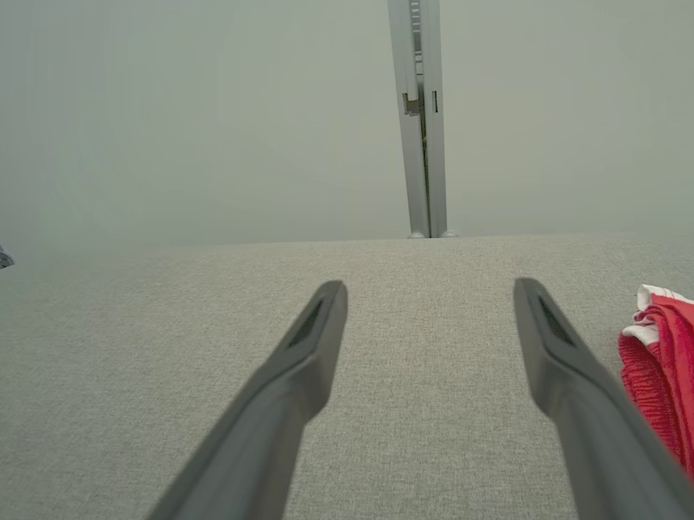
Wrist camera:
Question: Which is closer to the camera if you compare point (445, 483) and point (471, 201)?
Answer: Point (445, 483).

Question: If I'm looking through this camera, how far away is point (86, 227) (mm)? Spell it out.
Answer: One thousand thirteen millimetres.

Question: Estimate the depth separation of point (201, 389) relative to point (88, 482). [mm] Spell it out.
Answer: Forty-eight millimetres.

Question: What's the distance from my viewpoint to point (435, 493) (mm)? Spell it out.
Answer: Two hundred twenty-five millimetres.

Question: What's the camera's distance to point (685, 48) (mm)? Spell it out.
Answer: Five hundred fifty-two millimetres.

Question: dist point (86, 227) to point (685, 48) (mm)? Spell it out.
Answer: One thousand one hundred ninety-nine millimetres.

